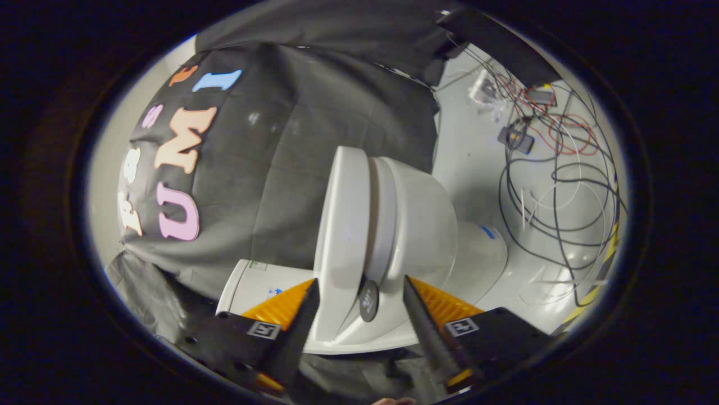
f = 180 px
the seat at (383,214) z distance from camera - 0.203 m
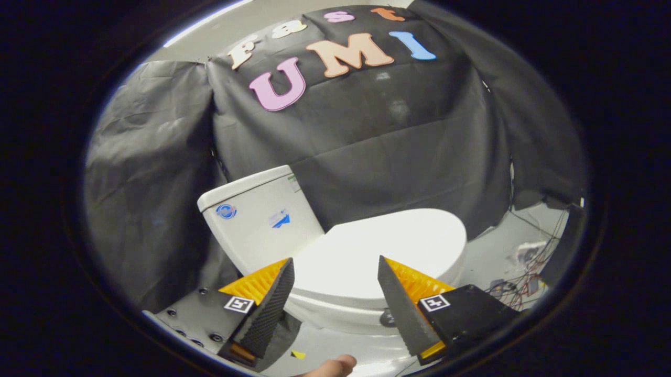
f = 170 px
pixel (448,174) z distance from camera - 0.682 m
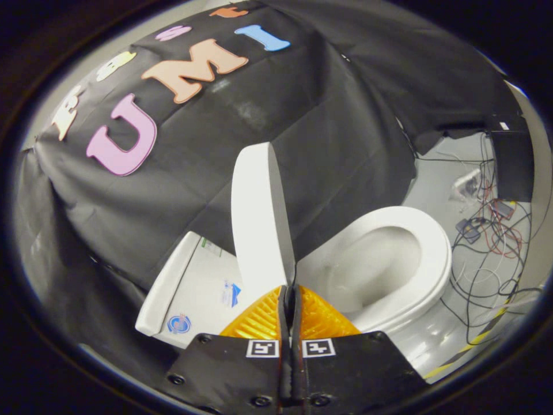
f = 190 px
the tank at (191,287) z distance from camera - 0.322 m
